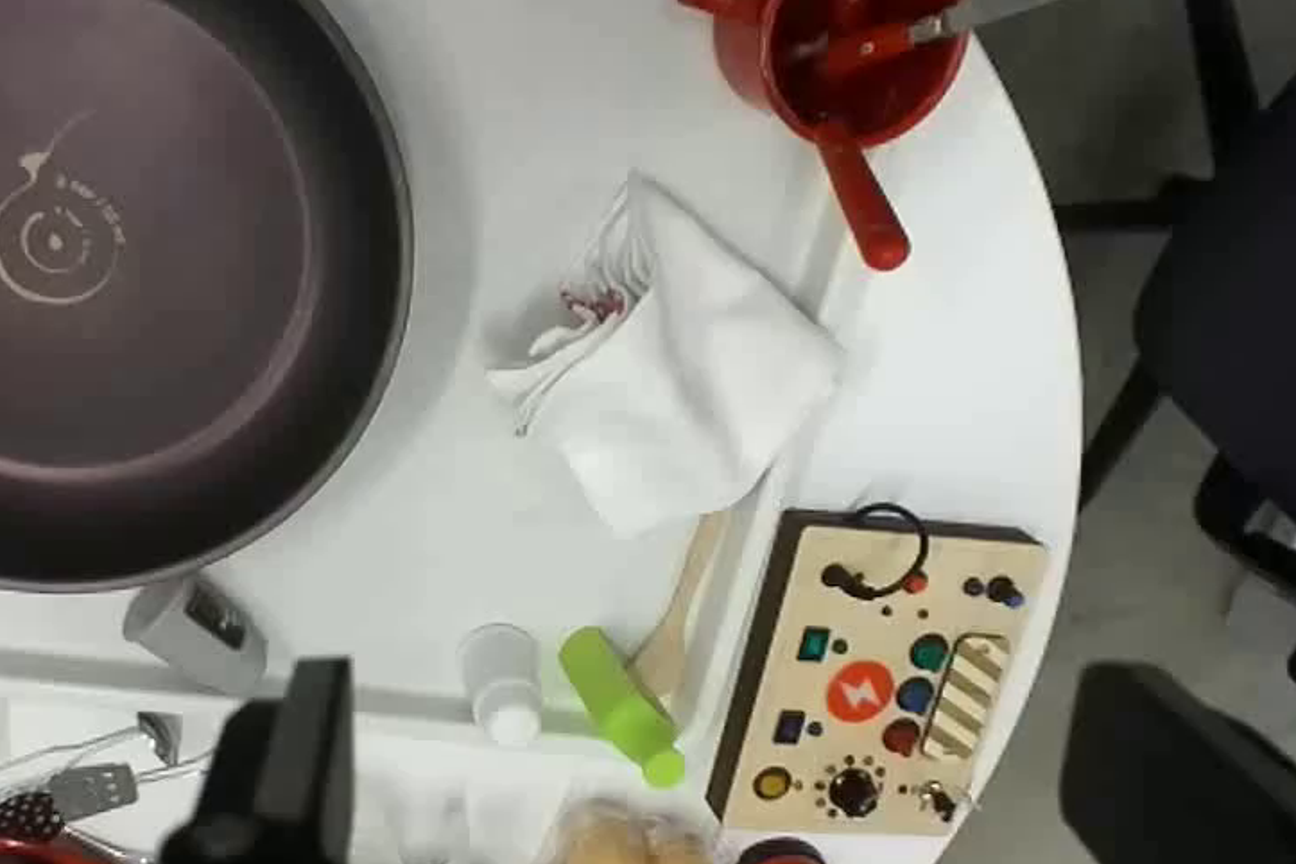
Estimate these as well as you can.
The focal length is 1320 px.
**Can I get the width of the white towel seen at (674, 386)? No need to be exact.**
It measures about 5 inches.

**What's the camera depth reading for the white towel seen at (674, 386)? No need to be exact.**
25 inches, roughly.

